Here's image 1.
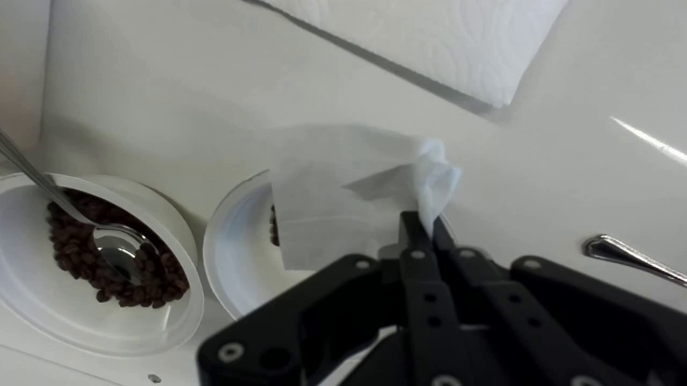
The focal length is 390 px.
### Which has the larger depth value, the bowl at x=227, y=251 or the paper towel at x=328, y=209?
bowl

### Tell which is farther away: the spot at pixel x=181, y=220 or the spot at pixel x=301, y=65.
spot at pixel x=181, y=220

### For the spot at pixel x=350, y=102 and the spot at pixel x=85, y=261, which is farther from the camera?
spot at pixel x=85, y=261

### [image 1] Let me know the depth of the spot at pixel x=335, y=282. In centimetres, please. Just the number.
11.0

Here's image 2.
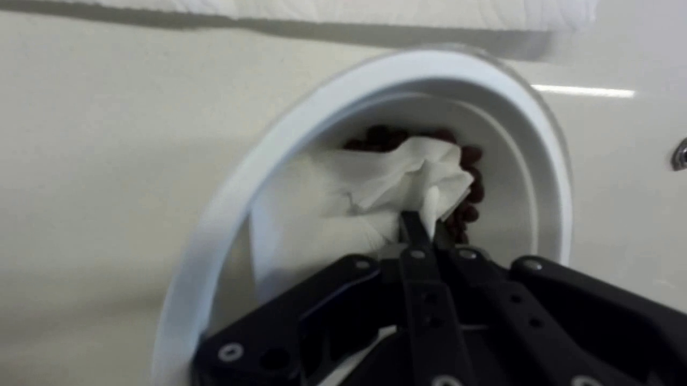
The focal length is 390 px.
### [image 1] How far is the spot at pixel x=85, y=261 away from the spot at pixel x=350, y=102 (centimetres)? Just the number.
24.8

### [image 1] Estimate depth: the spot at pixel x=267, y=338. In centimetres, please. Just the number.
8.9

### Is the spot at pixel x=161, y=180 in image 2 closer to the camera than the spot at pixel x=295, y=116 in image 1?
Yes.

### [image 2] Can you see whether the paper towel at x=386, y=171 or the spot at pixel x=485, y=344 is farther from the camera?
paper towel at x=386, y=171

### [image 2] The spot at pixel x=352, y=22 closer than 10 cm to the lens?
No.

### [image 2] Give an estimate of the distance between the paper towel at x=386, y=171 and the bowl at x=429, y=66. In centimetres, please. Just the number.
4.8

